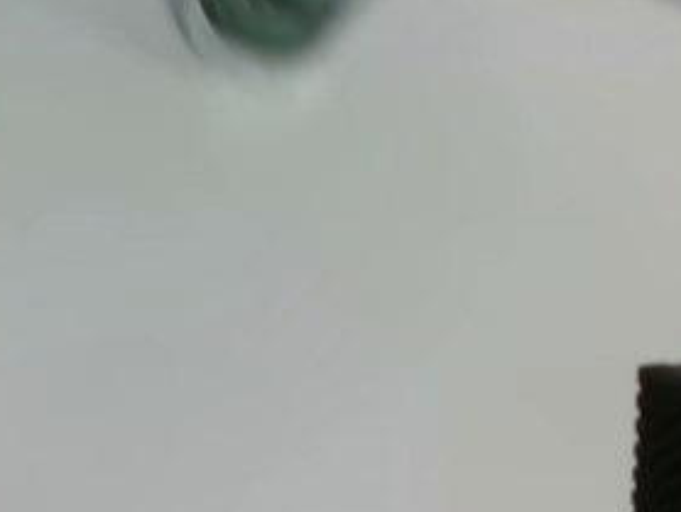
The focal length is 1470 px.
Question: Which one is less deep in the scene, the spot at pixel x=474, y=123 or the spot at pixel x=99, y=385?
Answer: The spot at pixel x=99, y=385.

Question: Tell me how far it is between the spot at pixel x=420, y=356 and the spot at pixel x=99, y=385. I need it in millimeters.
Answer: 126 mm.

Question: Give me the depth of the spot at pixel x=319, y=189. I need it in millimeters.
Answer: 578 mm.

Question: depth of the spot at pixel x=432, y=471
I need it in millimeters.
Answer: 547 mm.

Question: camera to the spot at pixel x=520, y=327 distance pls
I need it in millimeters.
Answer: 587 mm.

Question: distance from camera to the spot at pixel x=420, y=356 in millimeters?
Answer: 565 mm.

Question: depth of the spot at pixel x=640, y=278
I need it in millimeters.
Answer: 617 mm.

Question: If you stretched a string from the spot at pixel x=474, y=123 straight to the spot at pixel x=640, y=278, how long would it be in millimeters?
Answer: 91 mm.

